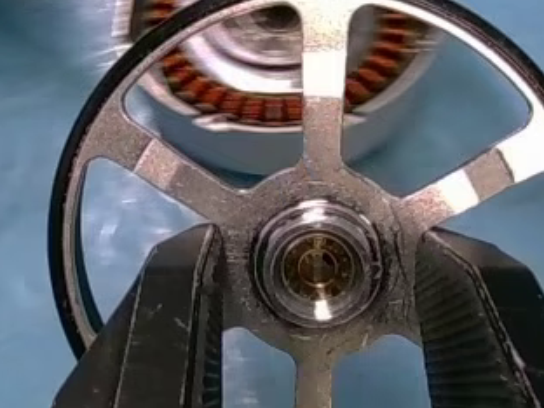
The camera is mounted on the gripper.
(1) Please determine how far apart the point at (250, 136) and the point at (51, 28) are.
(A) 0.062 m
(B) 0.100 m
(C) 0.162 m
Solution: (B) 0.100 m
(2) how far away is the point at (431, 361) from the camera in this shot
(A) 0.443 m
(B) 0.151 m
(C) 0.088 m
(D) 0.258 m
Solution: (C) 0.088 m
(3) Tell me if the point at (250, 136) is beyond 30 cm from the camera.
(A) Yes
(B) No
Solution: (B) No
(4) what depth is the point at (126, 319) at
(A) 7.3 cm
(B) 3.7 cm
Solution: (A) 7.3 cm
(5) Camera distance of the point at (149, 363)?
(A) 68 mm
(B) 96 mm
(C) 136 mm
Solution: (A) 68 mm
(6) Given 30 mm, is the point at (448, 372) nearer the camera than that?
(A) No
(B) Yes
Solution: (A) No
